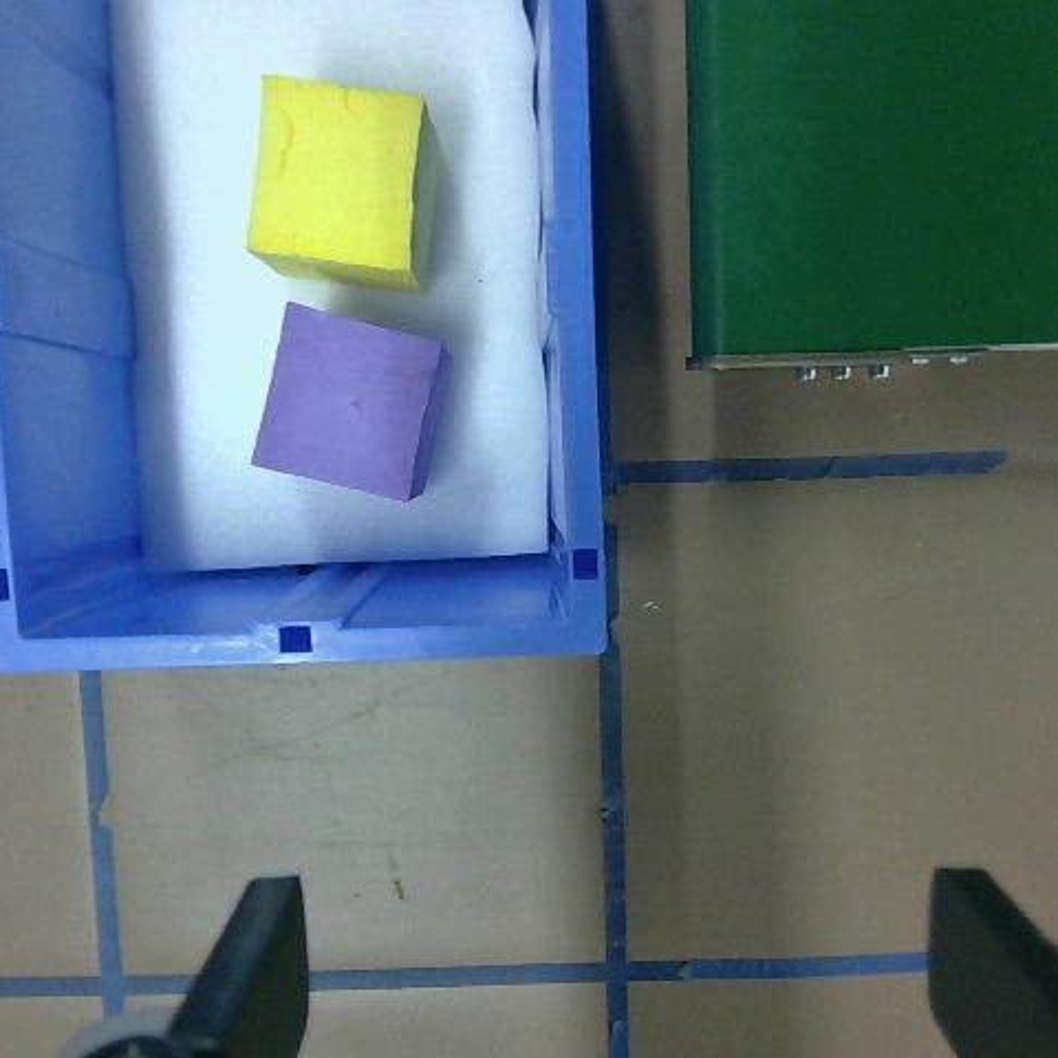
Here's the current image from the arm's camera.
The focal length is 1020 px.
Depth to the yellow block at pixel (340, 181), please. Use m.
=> Close to 0.363 meters.
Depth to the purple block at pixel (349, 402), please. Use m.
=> Close to 0.370 meters.
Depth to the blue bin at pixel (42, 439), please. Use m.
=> Close to 0.352 meters.
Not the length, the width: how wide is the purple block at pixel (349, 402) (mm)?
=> The purple block at pixel (349, 402): about 59 millimeters.
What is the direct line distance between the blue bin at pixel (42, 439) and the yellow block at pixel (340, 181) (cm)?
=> My estimate is 13.7 centimeters.
